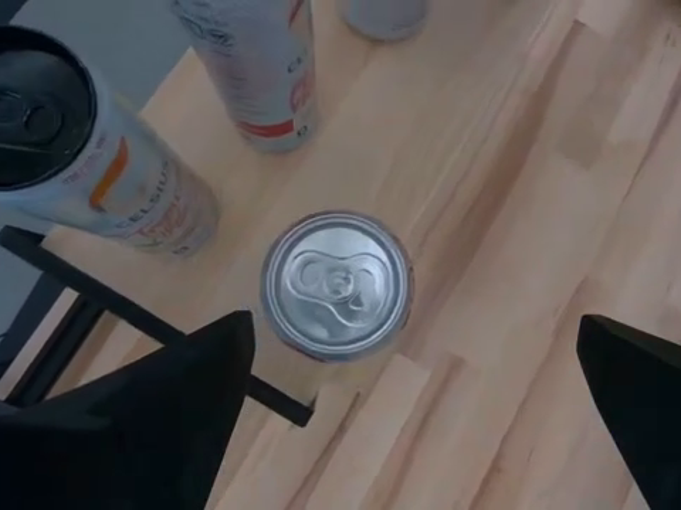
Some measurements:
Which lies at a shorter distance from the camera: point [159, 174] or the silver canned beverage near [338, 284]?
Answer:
silver canned beverage near [338, 284]
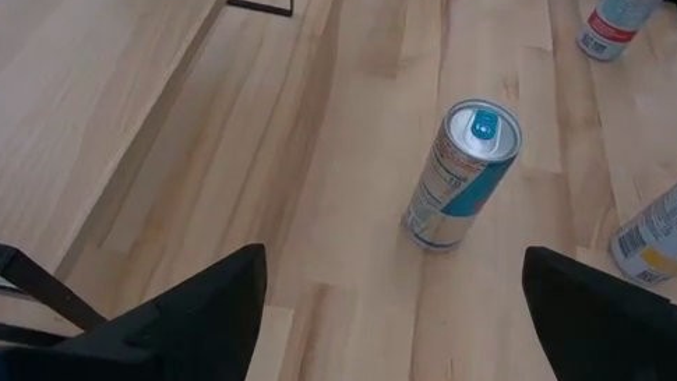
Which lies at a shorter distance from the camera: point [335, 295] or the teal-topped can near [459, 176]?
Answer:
teal-topped can near [459, 176]
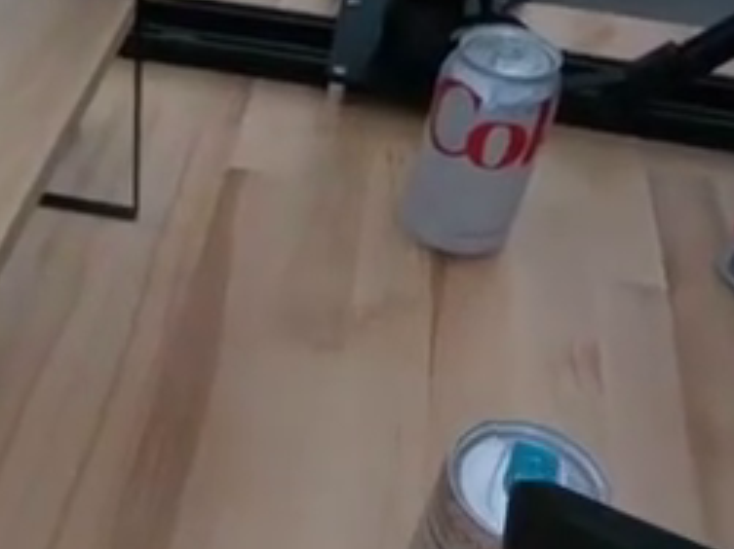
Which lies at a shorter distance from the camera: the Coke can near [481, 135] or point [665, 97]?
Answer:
Coke can near [481, 135]
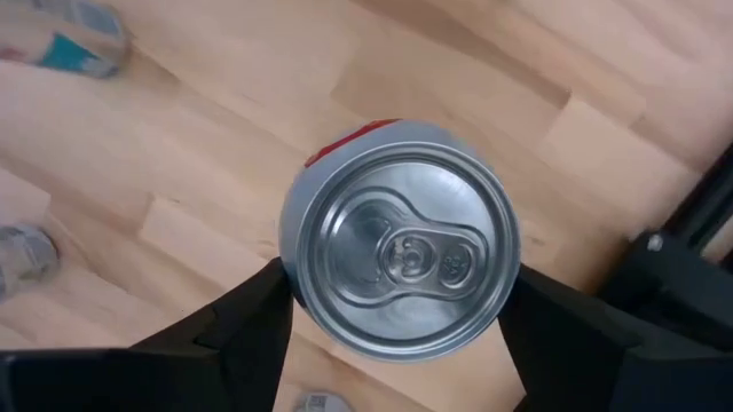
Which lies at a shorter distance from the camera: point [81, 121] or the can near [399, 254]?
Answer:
can near [399, 254]
